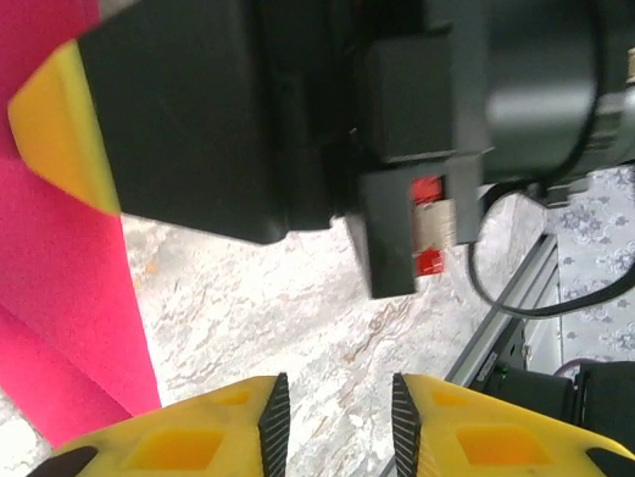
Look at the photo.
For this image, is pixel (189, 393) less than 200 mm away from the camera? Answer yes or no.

Yes

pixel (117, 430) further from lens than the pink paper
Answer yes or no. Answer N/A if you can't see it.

No

